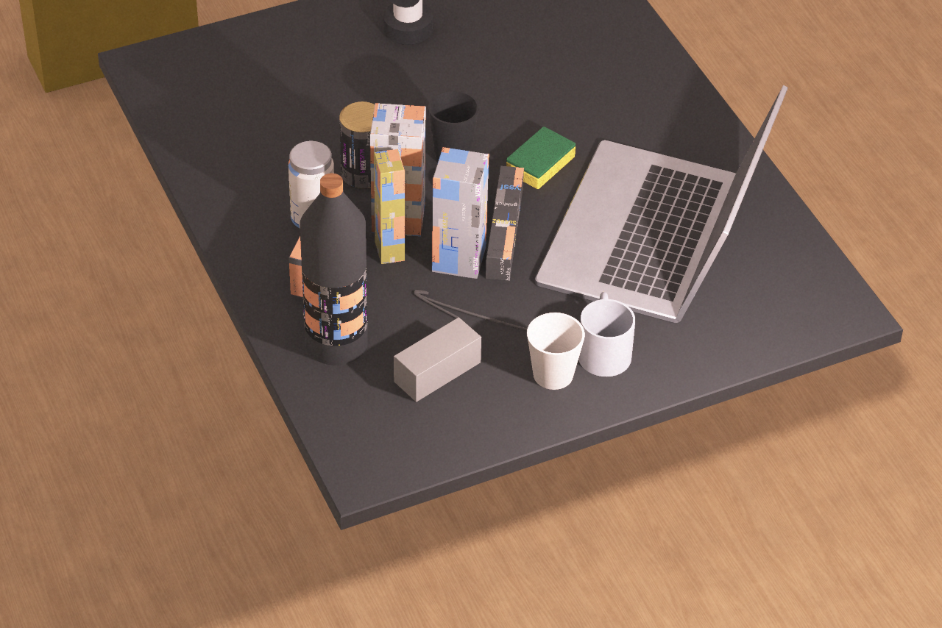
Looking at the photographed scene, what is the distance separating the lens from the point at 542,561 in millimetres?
4096

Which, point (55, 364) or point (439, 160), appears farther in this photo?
point (55, 364)

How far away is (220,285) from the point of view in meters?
3.438

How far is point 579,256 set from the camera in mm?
3476

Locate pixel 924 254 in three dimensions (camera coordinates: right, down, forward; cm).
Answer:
(87.5, -11.6, 462.5)

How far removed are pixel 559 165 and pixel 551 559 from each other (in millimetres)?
809

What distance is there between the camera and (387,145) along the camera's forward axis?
338.7cm

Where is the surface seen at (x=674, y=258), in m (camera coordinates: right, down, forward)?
(0.295, -0.081, 3.475)

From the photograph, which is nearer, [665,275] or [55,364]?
[665,275]

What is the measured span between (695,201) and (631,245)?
0.137m

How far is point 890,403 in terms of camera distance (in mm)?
4359

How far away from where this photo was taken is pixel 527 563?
4092 millimetres

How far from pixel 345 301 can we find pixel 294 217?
0.991ft

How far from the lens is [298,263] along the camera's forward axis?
3377 mm

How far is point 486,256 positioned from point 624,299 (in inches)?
8.10

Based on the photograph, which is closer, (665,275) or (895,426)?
(665,275)

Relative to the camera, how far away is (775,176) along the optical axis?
3.617 meters
